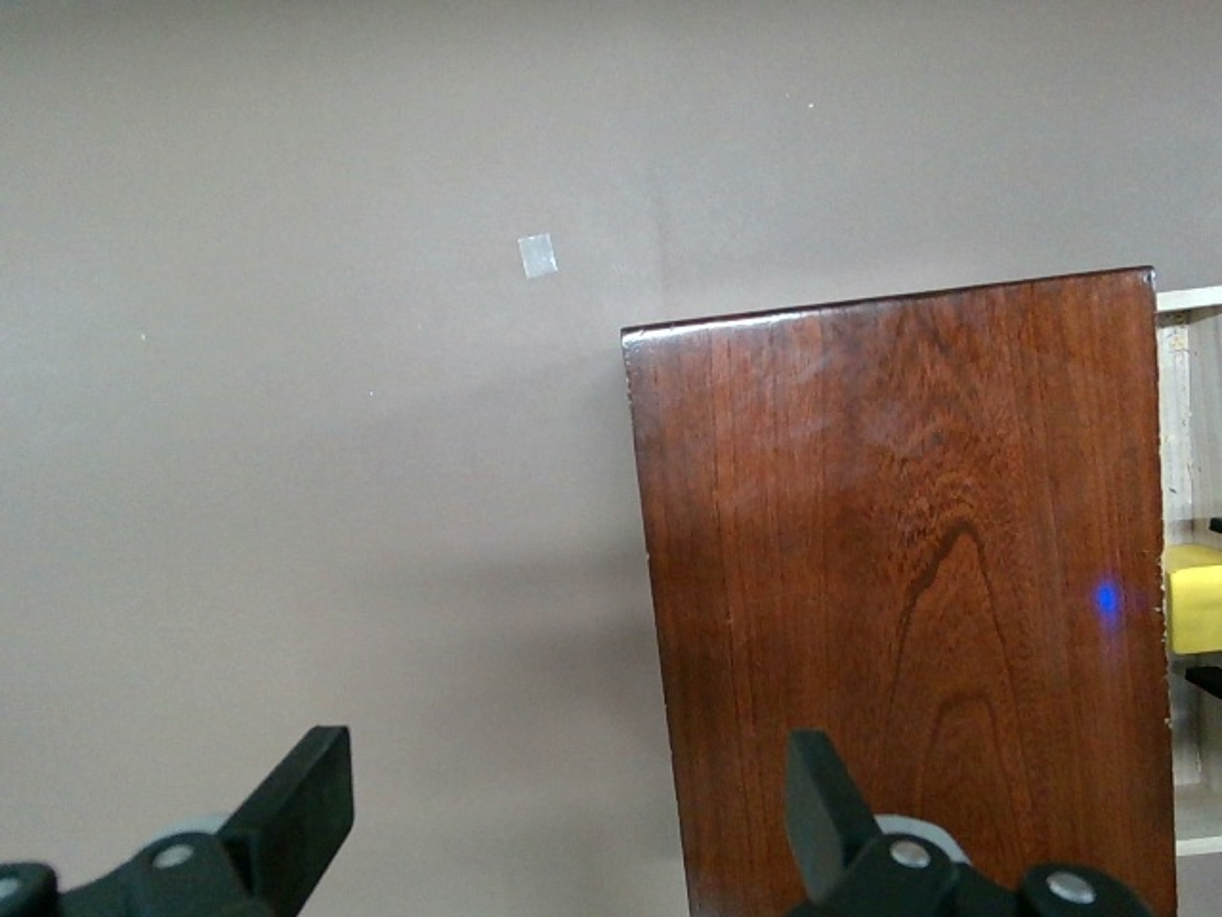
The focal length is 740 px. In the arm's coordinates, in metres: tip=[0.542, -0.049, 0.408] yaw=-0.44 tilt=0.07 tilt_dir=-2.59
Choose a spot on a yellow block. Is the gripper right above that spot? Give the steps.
Yellow block: at (1190, 564)
Going straight down, the gripper lands at: (623, 470)
Error right in the picture ≈ 0.325 m
Error up in the picture ≈ -0.035 m
Picture right, in the arm's axes = (cos(yaw), sin(yaw)) = (cos(-0.44), sin(-0.44)) = (0.905, -0.426)
Picture up, in the arm's axes = (-sin(yaw), cos(yaw)) = (0.426, 0.905)
Move = error right × picture right + error up × picture up = 0.325 × (0.905, -0.426) + (-0.035) × (0.426, 0.905) = (0.279, -0.170) m
Goal = tip + move = (0.542, -0.049) + (0.279, -0.170) = (0.821, -0.219) m
Distance to move = √(0.279² + (-0.170)²) = 0.327 m
Lined up (within 0.02 m)? 0.327 ≥ 0.02, so no
